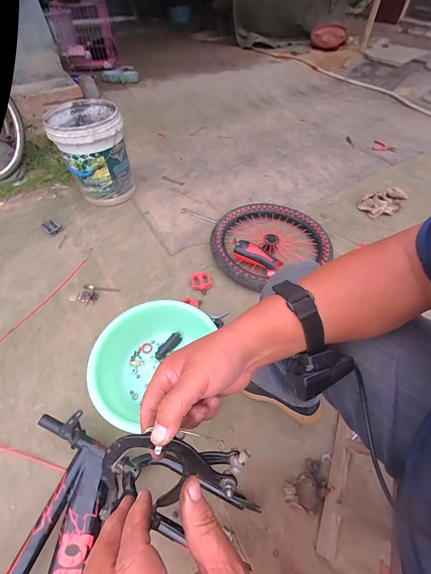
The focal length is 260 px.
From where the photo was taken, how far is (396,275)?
0.256 metres

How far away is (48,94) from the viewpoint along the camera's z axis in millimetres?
1473

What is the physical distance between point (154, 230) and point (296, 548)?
1126 mm

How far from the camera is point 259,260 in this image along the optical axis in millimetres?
978

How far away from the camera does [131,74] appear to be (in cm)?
202.7

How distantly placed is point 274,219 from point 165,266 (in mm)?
541

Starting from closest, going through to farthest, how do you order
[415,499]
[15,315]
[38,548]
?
[415,499]
[38,548]
[15,315]

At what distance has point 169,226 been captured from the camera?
120.6 centimetres

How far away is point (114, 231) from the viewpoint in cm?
115.3

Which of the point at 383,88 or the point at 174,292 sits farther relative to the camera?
the point at 383,88

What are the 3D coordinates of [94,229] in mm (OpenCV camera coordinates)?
(-555, -266, 1190)

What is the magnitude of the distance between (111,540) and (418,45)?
7.750 ft

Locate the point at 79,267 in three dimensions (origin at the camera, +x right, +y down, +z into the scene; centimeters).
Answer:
(-54.7, -8.0, 104.2)

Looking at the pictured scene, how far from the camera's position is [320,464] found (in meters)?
0.646

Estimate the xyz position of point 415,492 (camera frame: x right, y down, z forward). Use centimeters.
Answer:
(19.7, 20.2, 25.5)

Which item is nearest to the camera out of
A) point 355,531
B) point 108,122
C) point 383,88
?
point 355,531

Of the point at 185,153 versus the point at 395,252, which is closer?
the point at 395,252

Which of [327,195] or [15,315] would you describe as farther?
[327,195]

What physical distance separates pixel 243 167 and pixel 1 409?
149.1cm

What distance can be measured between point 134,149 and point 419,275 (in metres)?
1.851

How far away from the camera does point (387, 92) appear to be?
1.597 metres

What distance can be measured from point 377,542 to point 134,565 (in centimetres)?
69.5

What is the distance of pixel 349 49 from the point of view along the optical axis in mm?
1621
